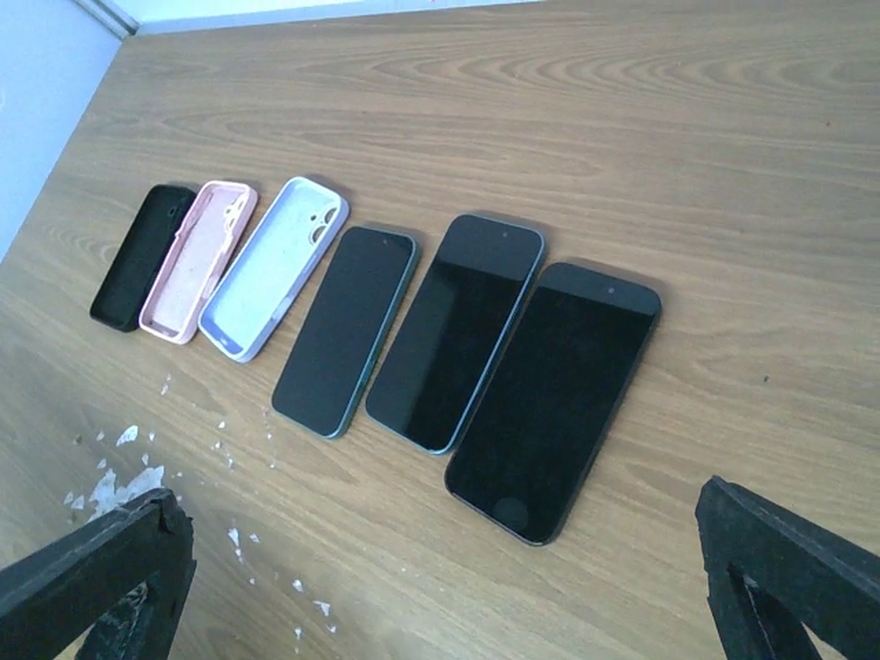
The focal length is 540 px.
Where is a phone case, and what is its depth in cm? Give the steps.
Location: (212, 227)
Edges: (159, 337), (233, 183)
Span in the image = √((233 - 159)² + (337 - 183)²) = 171 px
Actual span ≈ 15.3 cm
Distance = focal length · actual span / span in the image = 540 · 15.3 / 171 = 48.3 cm
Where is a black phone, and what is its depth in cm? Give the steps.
Location: (359, 296)
Edges: (303, 426), (387, 231)
Span in the image = √((387 - 303)² + (426 - 231)²) = 212 px
Actual span ≈ 14.6 cm
Distance = focal length · actual span / span in the image = 540 · 14.6 / 212 = 37.2 cm
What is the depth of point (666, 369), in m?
0.275
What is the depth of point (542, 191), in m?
0.344
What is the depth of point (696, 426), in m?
0.260
